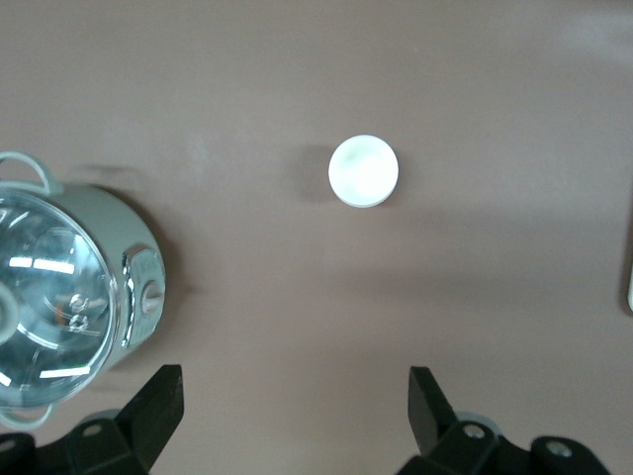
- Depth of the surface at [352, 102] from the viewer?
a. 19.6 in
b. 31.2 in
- a. 19.6 in
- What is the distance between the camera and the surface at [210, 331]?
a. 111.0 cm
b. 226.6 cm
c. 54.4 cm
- c. 54.4 cm
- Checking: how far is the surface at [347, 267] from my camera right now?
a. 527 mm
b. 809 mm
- a. 527 mm
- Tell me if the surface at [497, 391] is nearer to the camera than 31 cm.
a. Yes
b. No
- b. No
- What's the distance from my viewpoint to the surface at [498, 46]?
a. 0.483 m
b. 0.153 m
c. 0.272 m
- a. 0.483 m
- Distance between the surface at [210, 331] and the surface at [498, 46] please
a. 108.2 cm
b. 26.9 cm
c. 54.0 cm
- c. 54.0 cm
